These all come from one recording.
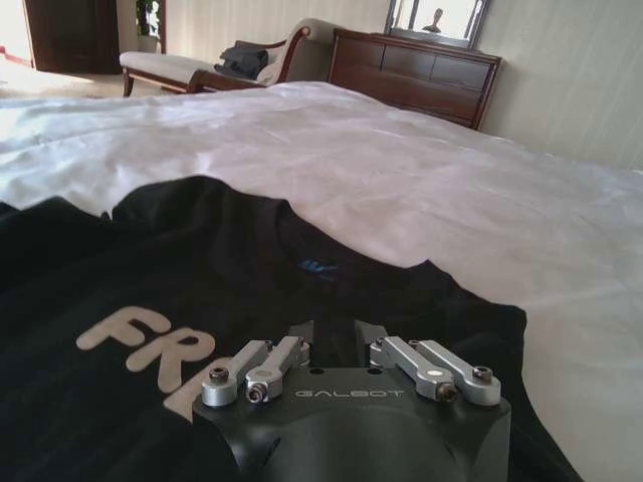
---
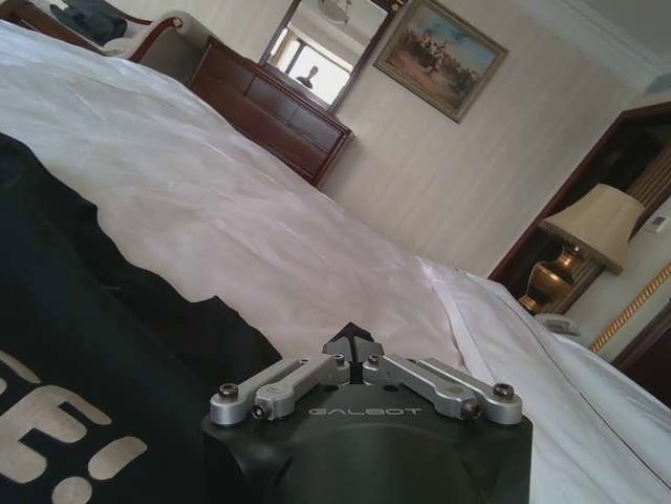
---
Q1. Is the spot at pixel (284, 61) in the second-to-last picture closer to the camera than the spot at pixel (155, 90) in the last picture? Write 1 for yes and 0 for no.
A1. 0

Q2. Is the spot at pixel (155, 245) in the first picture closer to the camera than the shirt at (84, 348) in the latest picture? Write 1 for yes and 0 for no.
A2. 0

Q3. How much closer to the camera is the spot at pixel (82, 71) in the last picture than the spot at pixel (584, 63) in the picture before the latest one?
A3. 1.84 meters

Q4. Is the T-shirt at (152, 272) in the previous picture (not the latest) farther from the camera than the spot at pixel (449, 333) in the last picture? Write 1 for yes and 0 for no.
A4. 0

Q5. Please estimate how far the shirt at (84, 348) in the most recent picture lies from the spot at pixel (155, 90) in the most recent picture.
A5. 1.04 meters

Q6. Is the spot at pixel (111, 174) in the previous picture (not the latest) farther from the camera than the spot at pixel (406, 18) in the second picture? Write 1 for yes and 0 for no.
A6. 0

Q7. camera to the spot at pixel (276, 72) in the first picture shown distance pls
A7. 2.85 meters

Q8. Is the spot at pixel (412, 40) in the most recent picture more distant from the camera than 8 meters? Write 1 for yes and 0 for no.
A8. 0

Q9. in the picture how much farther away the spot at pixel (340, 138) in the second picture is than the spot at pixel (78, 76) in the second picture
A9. 2.09 meters

